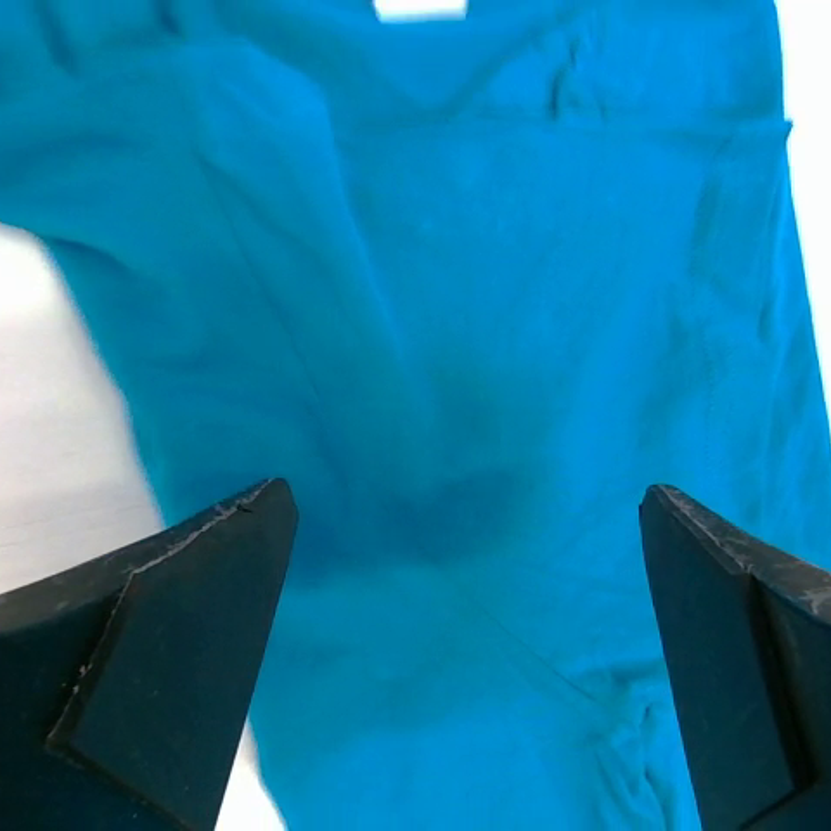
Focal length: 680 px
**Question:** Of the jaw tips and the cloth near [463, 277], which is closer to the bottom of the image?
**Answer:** the jaw tips

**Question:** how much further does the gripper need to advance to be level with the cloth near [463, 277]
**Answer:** roughly 2.8 inches

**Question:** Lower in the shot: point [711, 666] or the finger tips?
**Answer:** point [711, 666]

